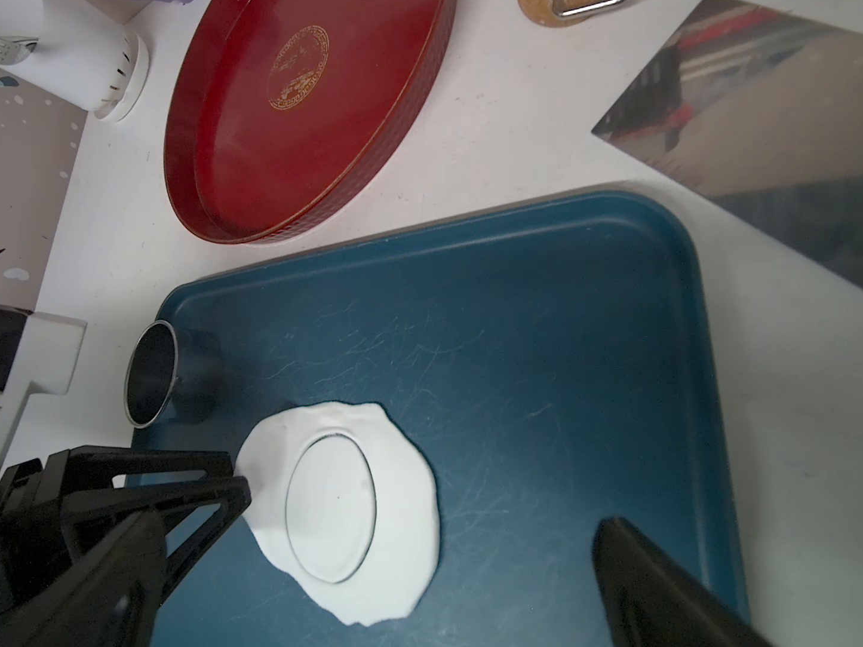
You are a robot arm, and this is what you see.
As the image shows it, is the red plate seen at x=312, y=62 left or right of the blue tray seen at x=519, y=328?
left

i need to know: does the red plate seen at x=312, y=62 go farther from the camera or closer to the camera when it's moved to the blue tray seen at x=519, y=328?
closer

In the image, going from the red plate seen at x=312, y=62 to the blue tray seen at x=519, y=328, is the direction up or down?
down

